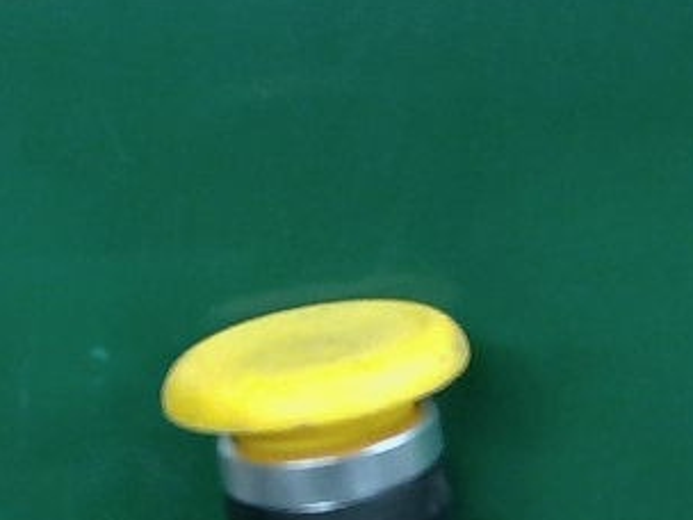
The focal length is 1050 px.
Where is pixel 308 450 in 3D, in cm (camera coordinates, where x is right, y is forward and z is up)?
(-0.5, 12.9, -2.3)

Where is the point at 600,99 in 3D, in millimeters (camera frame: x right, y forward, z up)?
(34, 138, 21)

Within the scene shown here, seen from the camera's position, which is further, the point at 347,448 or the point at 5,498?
the point at 5,498

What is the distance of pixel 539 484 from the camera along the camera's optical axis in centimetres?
14.6

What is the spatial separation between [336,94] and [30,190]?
0.144 ft

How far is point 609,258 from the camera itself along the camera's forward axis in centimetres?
14.0

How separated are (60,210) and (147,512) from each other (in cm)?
4.4

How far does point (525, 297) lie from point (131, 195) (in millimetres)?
55

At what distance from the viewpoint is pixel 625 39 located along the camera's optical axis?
136 millimetres

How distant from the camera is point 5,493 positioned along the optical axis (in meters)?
0.15

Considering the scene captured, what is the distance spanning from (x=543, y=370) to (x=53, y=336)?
0.223 ft

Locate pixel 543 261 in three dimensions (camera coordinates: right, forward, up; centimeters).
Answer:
(2.7, 14.1, 0.0)

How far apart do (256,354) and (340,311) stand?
0.046 feet

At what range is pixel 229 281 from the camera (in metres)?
0.15

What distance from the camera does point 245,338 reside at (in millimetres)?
141

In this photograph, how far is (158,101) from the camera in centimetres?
14.3

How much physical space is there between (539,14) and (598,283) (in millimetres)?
37

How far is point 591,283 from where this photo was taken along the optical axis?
0.14 metres

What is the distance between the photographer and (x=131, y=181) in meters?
0.14
